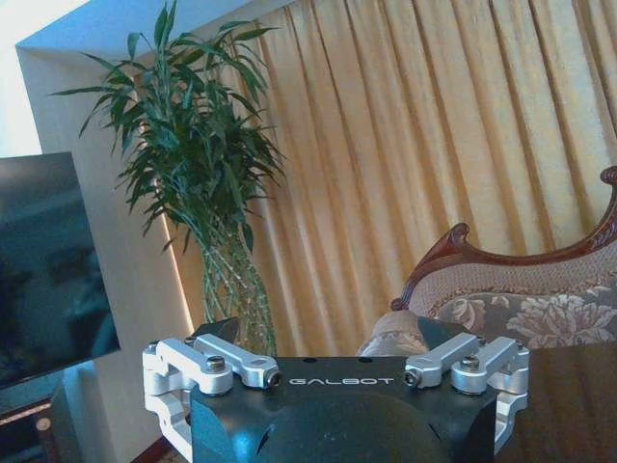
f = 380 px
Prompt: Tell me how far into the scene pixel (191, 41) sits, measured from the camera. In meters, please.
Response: 1.522 meters

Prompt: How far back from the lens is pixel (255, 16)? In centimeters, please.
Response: 224.0 centimeters

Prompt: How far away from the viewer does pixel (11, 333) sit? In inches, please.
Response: 60.7 inches

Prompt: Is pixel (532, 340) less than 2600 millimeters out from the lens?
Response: Yep

